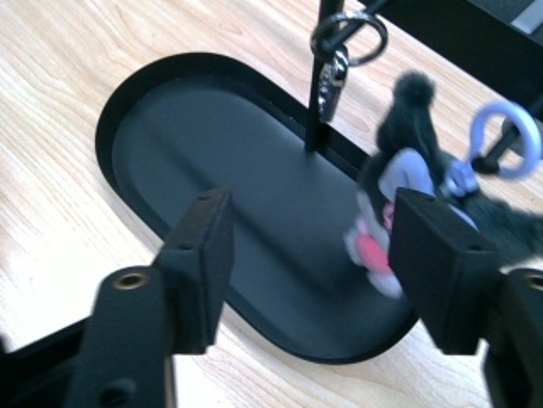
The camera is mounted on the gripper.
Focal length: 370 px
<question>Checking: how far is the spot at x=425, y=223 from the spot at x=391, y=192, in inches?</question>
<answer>4.0 inches</answer>
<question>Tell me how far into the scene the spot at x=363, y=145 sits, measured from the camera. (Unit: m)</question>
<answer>0.323 meters</answer>
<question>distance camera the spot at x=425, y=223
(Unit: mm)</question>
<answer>84 millimeters</answer>
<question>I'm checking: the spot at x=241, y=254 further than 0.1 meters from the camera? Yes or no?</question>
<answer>yes</answer>
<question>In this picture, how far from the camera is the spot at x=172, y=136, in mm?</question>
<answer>327 millimeters</answer>
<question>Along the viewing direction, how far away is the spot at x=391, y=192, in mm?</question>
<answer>182 millimeters</answer>
